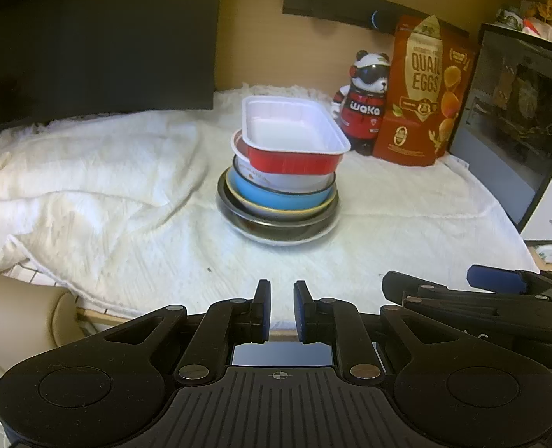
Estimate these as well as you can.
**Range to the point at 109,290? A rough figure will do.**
32 cm

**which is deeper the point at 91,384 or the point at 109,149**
the point at 109,149

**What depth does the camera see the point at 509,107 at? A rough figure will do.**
46 cm

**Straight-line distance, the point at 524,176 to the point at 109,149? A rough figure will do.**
85 cm

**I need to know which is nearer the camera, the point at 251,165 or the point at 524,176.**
the point at 251,165

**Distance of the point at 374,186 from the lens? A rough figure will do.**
57 cm

